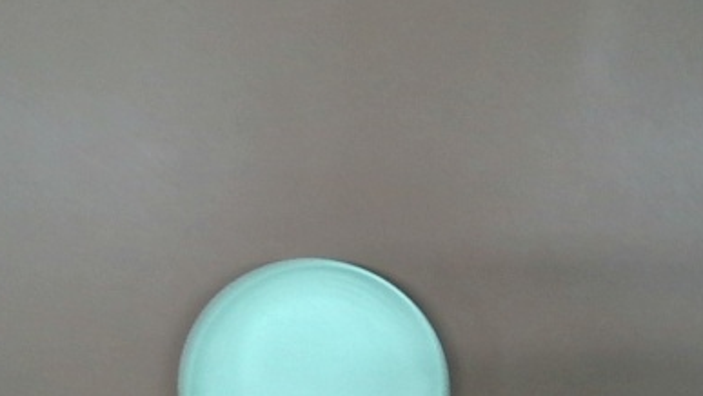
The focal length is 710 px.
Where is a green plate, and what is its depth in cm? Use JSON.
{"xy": [313, 387], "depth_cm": 55.2}
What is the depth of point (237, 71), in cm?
52.6
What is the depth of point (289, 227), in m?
0.541
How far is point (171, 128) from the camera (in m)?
0.530
